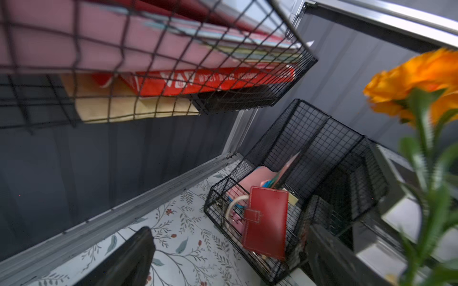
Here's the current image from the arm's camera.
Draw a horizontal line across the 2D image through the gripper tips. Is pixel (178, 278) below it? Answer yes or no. yes
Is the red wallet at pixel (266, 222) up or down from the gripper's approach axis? down
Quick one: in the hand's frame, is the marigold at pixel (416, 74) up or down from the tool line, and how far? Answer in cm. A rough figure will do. up: 8
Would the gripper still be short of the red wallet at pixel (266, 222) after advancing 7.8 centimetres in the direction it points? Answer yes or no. yes
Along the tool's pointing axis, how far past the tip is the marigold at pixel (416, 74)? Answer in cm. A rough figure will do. 8
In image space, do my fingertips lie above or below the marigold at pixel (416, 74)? below
